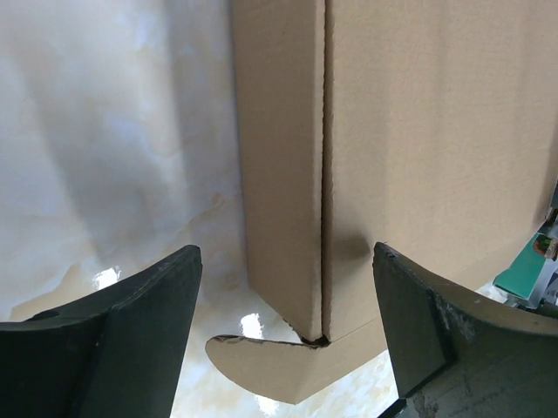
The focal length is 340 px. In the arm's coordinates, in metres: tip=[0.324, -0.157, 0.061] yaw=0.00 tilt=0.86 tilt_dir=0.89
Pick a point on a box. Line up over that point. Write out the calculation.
Box: pixel (398, 119)
Going straight down, the gripper lands at: (285, 253)
Gap right in the image ≈ 0.044 m
Gap up in the image ≈ 0.057 m
Image right, in the arm's axes = (cos(yaw), sin(yaw)) = (cos(0.00), sin(0.00)) = (1.000, 0.000)
Image up, in the arm's axes = (-sin(yaw), cos(yaw)) = (0.000, 1.000)
Move = gap right · image right + gap up · image up = 0.044 · (1.000, 0.000) + 0.057 · (0.000, 1.000) = (0.044, 0.057) m
Target = tip + move = (0.324, -0.157) + (0.044, 0.057) = (0.368, -0.100) m
Length of the move = √(0.044² + 0.057²) = 0.072 m
Lined up before the move (within 0.02 m)? 0.072 ≥ 0.02, so no
